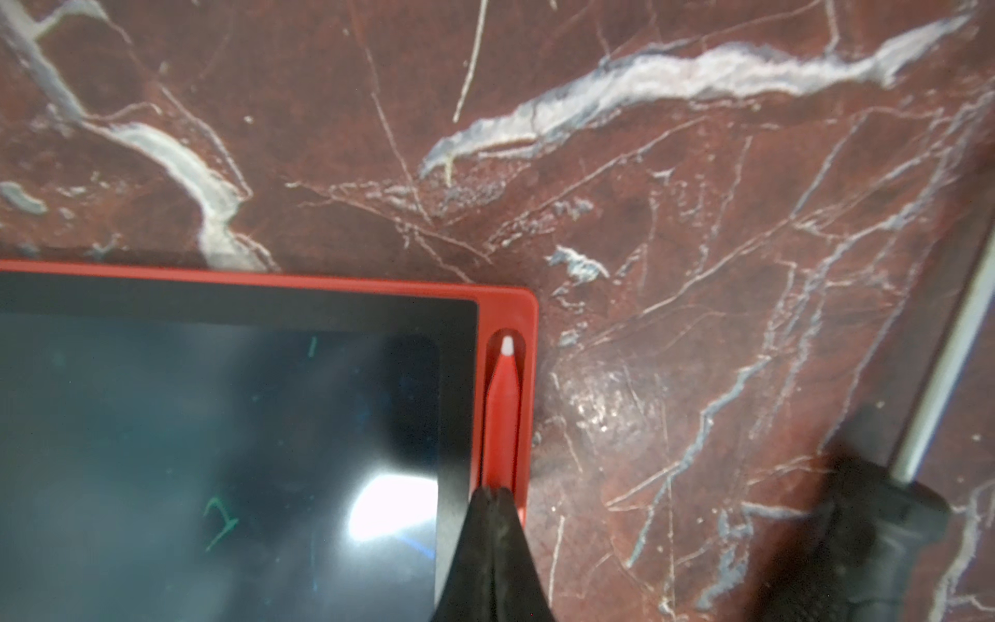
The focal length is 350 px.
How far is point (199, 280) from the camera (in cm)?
8.4
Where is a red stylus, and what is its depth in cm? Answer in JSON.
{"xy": [502, 408], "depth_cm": 8.9}
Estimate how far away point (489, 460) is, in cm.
9.2
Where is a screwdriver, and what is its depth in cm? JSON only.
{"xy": [887, 510], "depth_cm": 9.1}
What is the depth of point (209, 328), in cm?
8.6
